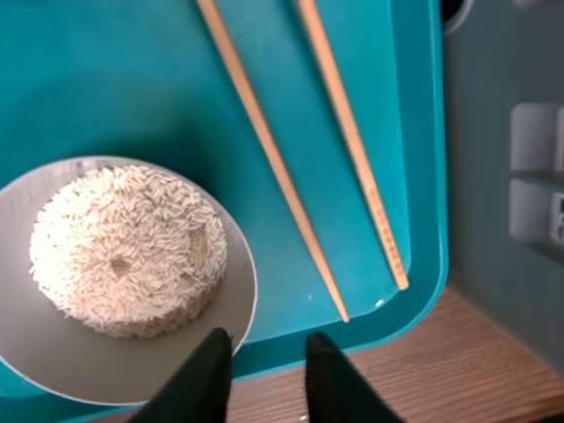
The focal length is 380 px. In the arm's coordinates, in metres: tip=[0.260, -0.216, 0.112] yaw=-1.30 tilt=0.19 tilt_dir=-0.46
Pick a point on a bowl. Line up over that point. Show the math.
Bowl: at (100, 369)
Where the gripper would land: (245, 232)
Offset right in the image: about -0.072 m
Offset up in the image: about -0.070 m
Image right, in the arm's axes = (cos(yaw), sin(yaw)) = (cos(-1.30), sin(-1.30)) = (0.267, -0.964)
Image up, in the arm's axes = (-sin(yaw), cos(yaw)) = (0.964, 0.267)
Move = offset right * image right + offset up * image up = -0.072 * (0.267, -0.964) + (-0.070) * (0.964, 0.267) = (-0.087, 0.051) m
Goal = tip + move = (0.260, -0.216) + (-0.087, 0.051) = (0.173, -0.165) m
Distance to move = sqrt((-0.087)^2 + 0.051^2) = 0.101 m
Lined up before moving (within 0.02 m)? 0.101 >= 0.02, so no
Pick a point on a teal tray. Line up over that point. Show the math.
Teal tray: at (40, 81)
Where the gripper would land: (245, 232)
Offset right in the image: about -0.091 m
Offset up in the image: about 0.065 m
Image right, in the arm's axes = (cos(yaw), sin(yaw)) = (cos(-1.30), sin(-1.30)) = (0.267, -0.964)
Image up, in the arm's axes = (-sin(yaw), cos(yaw)) = (0.964, 0.267)
Move = offset right * image right + offset up * image up = -0.091 * (0.267, -0.964) + 0.065 * (0.964, 0.267) = (0.038, 0.105) m
Goal = tip + move = (0.260, -0.216) + (0.038, 0.105) = (0.298, -0.111) m
Distance to move = sqrt(0.038^2 + 0.105^2) = 0.112 m
Lined up before moving (within 0.02 m)? 0.112 >= 0.02, so no
